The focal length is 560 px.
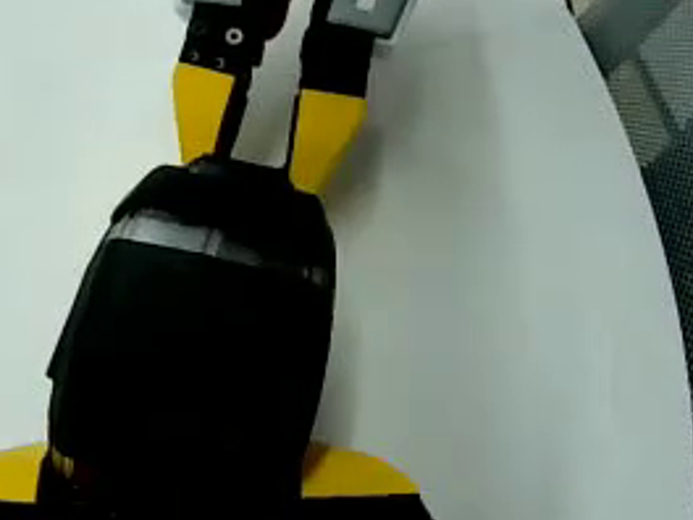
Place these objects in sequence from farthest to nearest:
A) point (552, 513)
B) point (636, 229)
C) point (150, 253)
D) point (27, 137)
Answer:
1. point (636, 229)
2. point (27, 137)
3. point (552, 513)
4. point (150, 253)

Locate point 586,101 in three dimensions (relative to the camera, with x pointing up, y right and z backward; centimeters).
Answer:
(8.5, 14.6, -29.7)

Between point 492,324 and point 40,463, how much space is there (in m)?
0.156

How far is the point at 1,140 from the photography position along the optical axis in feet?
0.616

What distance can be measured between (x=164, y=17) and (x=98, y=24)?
0.034 m

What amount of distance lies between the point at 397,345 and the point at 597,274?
4.08 inches

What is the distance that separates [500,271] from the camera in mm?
213

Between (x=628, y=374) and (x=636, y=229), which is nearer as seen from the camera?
(x=628, y=374)

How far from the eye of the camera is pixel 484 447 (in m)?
0.173

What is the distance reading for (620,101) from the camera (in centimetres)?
34.1

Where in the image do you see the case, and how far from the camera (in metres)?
(192, 366), 0.082 metres

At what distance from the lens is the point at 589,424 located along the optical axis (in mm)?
186

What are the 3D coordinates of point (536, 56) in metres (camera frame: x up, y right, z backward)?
(0.116, 0.122, -0.309)

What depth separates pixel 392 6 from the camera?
169 mm

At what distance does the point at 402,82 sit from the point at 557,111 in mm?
93

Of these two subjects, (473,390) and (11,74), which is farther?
(11,74)

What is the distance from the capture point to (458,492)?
16.3 cm

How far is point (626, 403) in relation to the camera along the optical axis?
19.6 centimetres
